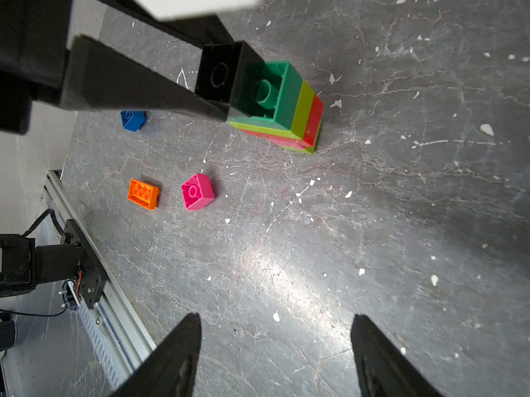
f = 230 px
<question>How far forward until the jaws are level with the green block located at (305, 97) (millimetres)?</question>
<answer>109 mm forward.</answer>
<question>How should I move, left or right, to get my gripper in line with the green block located at (305, 97)?</question>
<answer>Pretty sure it's right.</answer>
